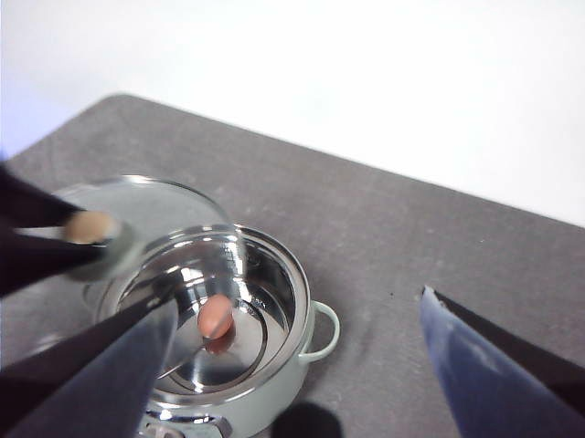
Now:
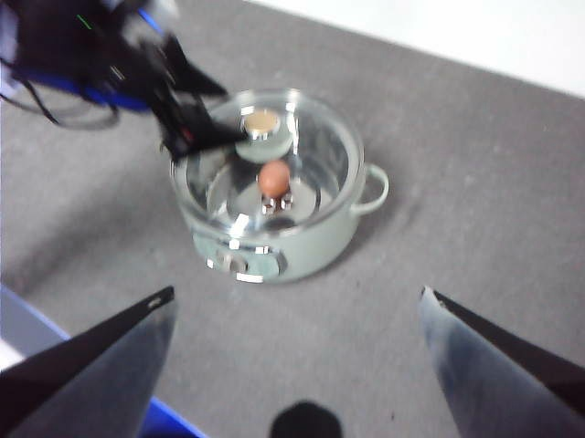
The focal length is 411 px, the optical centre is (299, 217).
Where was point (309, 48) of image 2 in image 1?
[250, 161]
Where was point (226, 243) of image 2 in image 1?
[156, 413]
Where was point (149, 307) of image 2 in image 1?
on the gripper
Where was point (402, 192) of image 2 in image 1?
[353, 317]
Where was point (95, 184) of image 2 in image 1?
[6, 326]
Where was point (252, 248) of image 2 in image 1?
[189, 419]
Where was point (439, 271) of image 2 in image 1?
[399, 410]
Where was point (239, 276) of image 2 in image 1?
out of view
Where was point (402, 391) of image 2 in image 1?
out of view
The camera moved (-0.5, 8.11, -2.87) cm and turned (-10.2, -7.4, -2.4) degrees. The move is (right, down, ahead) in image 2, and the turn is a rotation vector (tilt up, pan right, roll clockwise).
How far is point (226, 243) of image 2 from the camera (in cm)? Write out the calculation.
In image 1: (156, 413)
Lens distortion: small
With the camera's turn undone = (156, 413) rotated by (10.2, 7.4, 2.4) degrees = (214, 320)
Disparity in y = 320 − 243 = 77 px
Pixels from centre = 320 − 217 = 103 px
Depth = (focal length × move down − pixels from centre × move ahead) ÷ disparity = (411 × 8.11 − 103 × (-2.87)) ÷ 77 = (3333.21 − (-295.61)) ÷ 77 = 3628.82 ÷ 77 = 47.1 cm
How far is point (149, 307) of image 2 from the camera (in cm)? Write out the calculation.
In image 1: it moves with the camera, so can't triangulate
Depth by eye ≈ 10.9 cm
